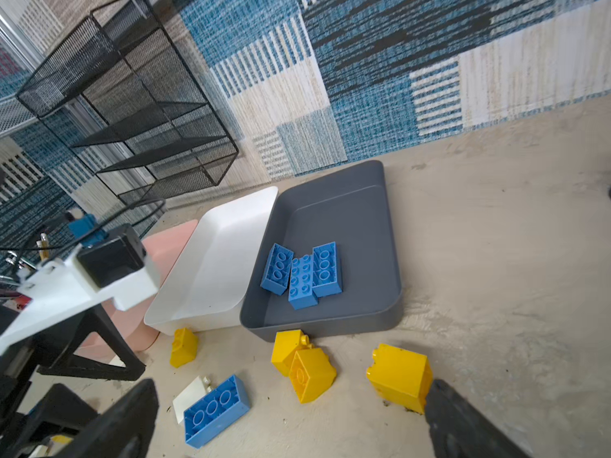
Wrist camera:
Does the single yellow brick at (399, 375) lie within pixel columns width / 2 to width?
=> Yes
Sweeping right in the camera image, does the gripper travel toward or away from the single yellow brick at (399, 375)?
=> Toward
